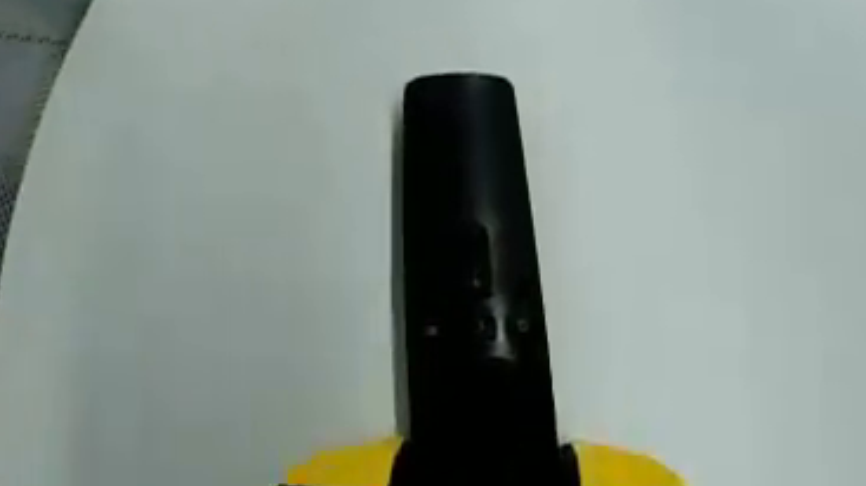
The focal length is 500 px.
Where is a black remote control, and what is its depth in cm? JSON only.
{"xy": [484, 444], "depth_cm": 10.7}
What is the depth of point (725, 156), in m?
0.170
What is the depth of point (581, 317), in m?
0.143
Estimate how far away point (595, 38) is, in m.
0.193
